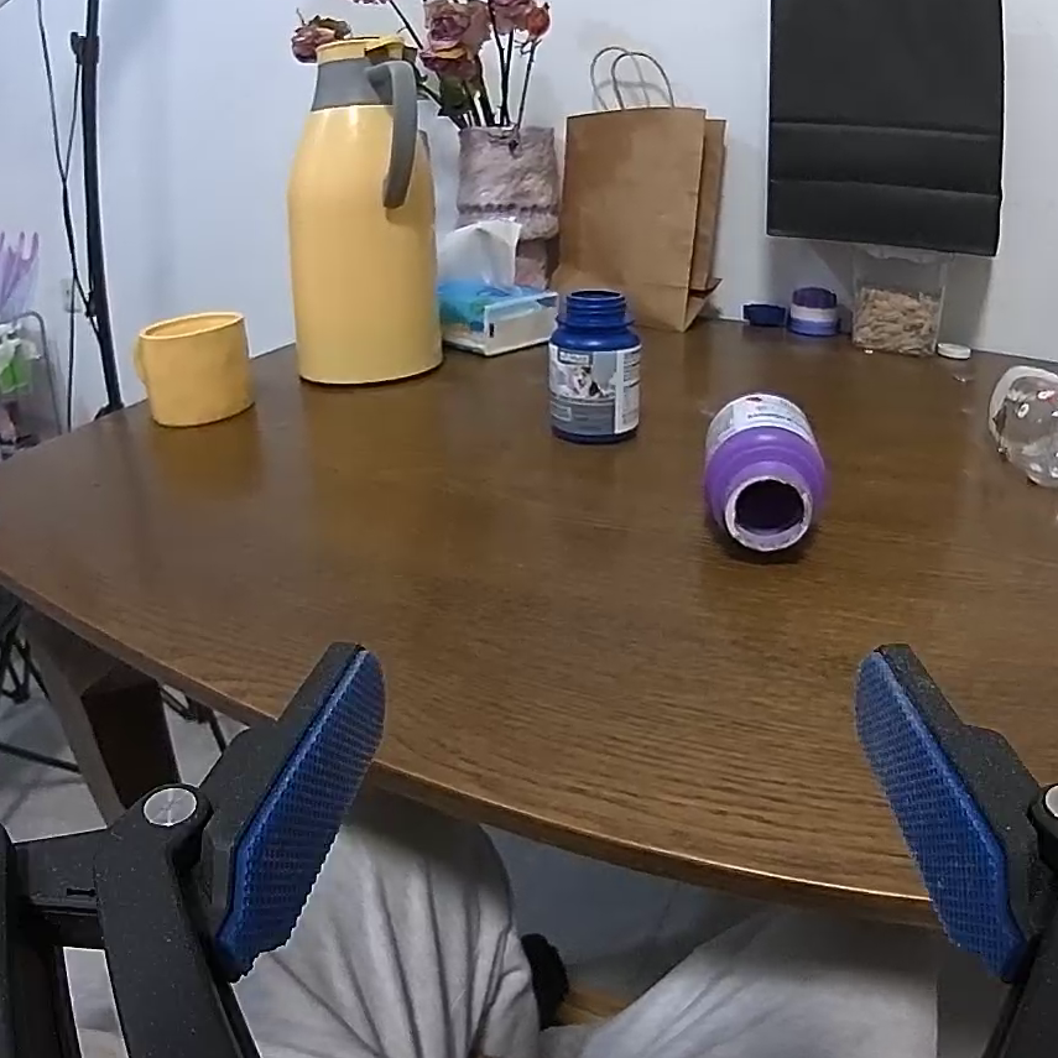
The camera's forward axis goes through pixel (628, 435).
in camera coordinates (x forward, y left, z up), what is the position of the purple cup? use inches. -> (14.0, -2.5, -0.6)
